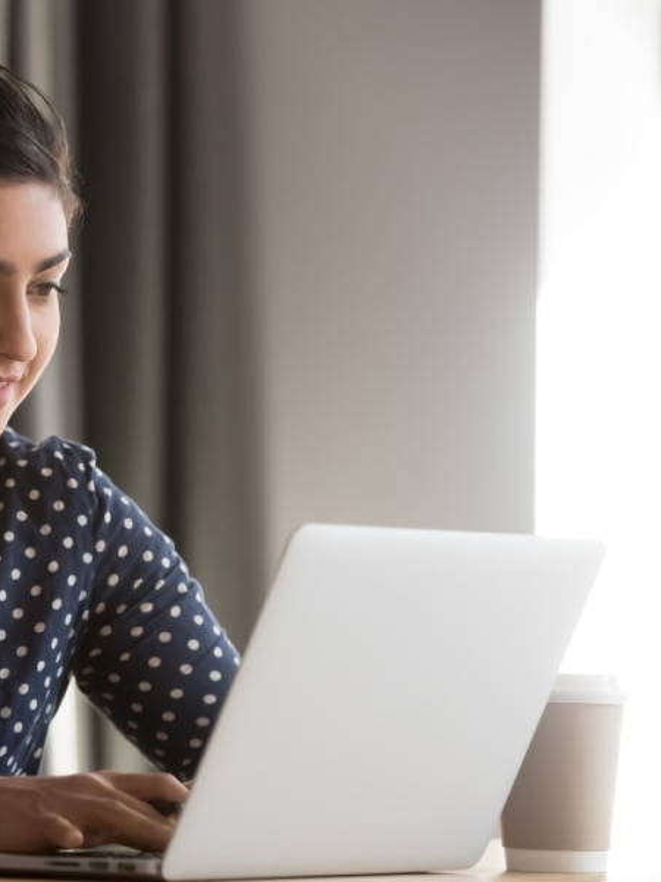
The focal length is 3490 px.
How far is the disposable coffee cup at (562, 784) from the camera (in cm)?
215.7
